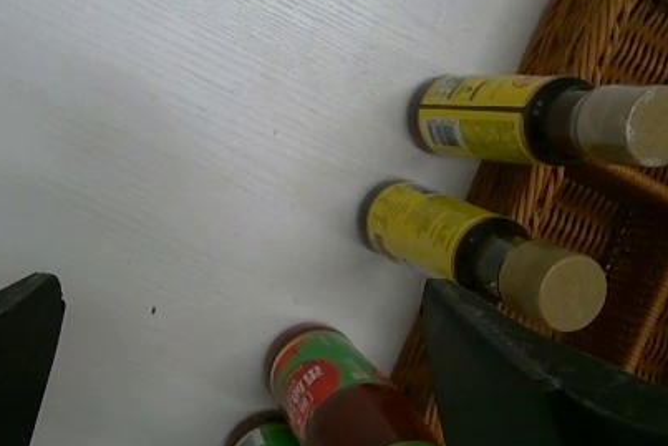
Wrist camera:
How far forward must the end effector still travel before its fingertips draw even with the gold cap at [547, 282]? 4.1 centimetres
How far forward must the end effector still travel before its fingertips draw even with the dark bottle at [511, 116]? 12.2 centimetres
Measure the sideways offset of the gold cap at [547, 282] from the jaws. right by 10.2 centimetres
